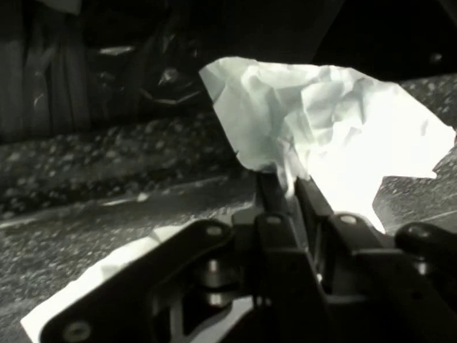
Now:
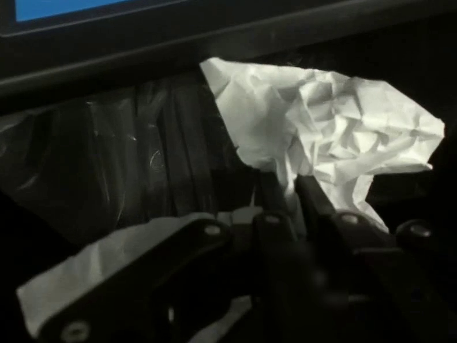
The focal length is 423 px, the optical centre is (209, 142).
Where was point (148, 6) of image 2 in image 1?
out of view
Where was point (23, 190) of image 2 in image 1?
out of view
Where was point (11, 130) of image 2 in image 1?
out of view
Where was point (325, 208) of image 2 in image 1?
on the gripper
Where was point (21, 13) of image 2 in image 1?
out of view
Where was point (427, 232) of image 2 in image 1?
on the gripper
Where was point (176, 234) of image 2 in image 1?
on the gripper
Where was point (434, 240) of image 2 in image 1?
on the gripper
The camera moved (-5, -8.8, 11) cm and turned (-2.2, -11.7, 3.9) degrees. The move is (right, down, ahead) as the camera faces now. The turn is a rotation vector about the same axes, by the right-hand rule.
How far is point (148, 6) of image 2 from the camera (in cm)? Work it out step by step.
In image 1: out of view, so can't triangulate
Depth by eye ≈ 16.0 cm
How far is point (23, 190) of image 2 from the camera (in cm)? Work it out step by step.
In image 1: out of view, so can't triangulate
Depth by eye ≈ 25.8 cm
